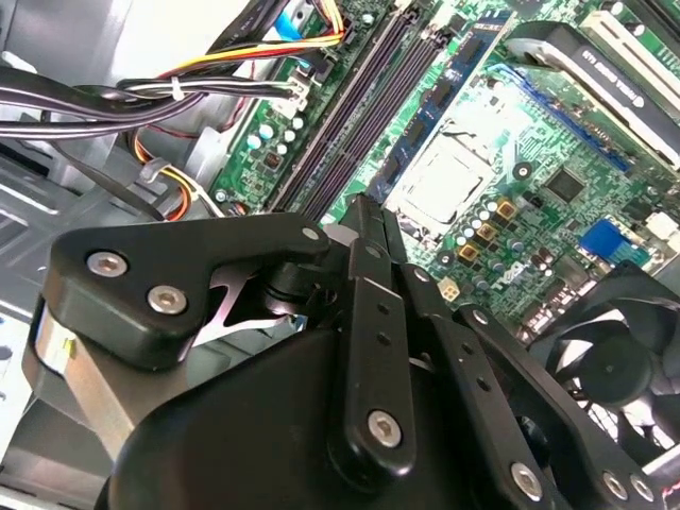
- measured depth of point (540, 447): 0.093 meters
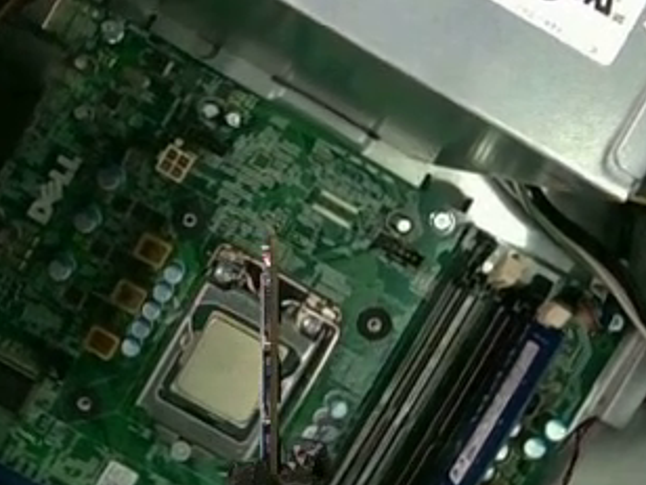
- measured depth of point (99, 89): 0.279 meters
